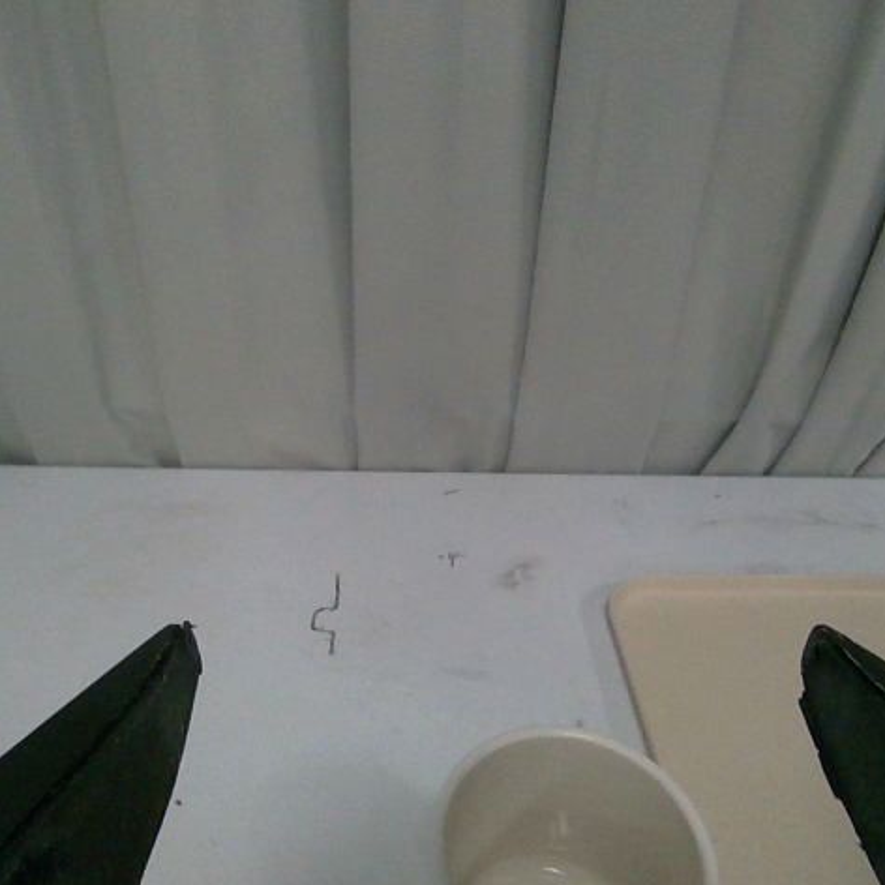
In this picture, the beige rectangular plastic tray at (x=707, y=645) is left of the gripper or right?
Right.

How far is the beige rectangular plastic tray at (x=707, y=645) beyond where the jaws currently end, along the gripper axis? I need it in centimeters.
25.5 cm from the fingertips.

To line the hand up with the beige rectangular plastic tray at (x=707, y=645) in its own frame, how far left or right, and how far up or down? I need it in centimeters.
It's 16.6 cm right and 25.1 cm down in the gripper's frame.

